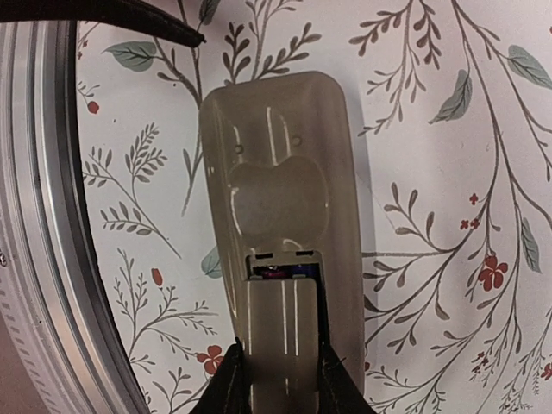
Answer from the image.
additional distance the spot at pixel 288,43 beyond the spot at pixel 155,28 = 1.3 in
the spot at pixel 510,232 observed depth = 3.7 in
measured distance the spot at pixel 291,369 to the spot at pixel 427,96 = 4.1 in
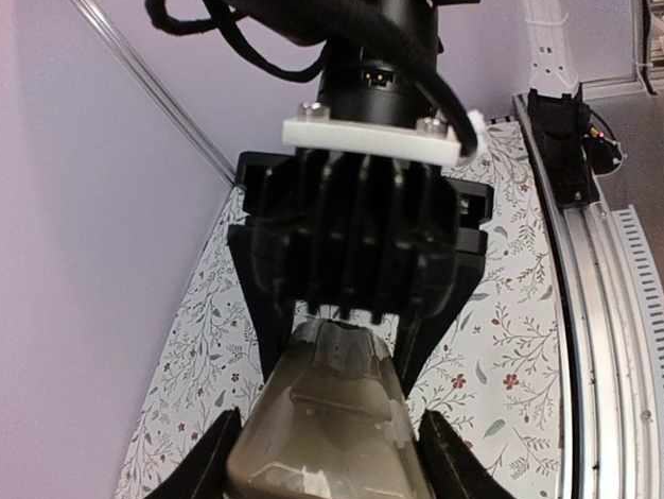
the spot at pixel 622,346 observed depth = 12.3 in
measured distance the spot at pixel 206,279 to the spot at pixel 622,346 = 29.2 in
